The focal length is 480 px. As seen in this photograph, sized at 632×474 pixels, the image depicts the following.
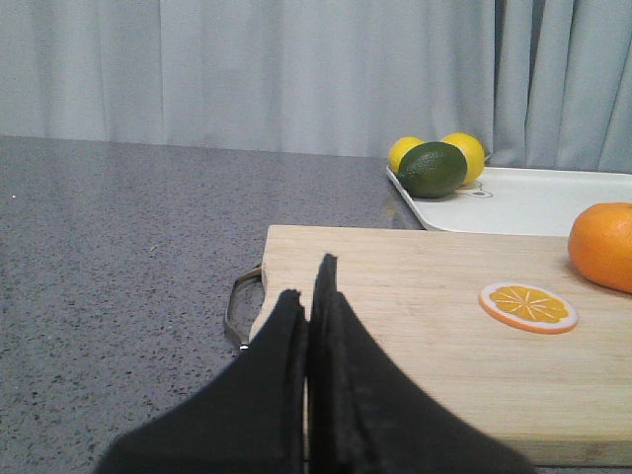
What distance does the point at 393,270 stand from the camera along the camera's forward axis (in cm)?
35.1

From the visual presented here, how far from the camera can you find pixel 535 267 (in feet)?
1.225

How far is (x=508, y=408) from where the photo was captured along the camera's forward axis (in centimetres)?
22.3

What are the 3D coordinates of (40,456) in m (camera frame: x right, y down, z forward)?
(-0.113, 0.099, 0.199)

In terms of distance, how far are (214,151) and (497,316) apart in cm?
55.2

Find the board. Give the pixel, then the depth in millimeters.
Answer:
[528,306], 306 millimeters

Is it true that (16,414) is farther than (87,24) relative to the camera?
No

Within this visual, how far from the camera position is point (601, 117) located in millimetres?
777

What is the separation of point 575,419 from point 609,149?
709mm

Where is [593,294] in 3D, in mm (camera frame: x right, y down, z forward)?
(191, 55, 337)

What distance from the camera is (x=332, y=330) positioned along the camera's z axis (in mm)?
97

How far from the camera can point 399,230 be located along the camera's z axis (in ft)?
1.408

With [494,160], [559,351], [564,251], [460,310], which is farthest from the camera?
[494,160]

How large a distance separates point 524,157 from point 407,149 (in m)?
0.292

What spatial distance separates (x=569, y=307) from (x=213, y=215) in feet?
1.056

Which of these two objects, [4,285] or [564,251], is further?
[564,251]

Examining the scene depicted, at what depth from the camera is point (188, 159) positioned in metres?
0.694

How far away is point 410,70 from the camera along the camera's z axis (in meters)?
0.739
